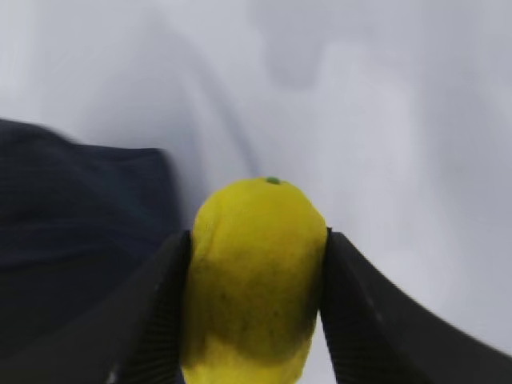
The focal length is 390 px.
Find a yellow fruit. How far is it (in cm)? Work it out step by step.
Pixel: (260, 234)
Opposite edges: (187, 275), (319, 291)
Span in the image = sqrt((319 - 187)^2 + (291 - 275)^2) = 133 px
True span ≈ 3.7 cm
Distance = focal length * true span / span in the image = 390 * 3.7 / 133 = 10.8 cm
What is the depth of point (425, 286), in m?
0.27
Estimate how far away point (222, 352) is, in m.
0.10
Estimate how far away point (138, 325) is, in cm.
7.3
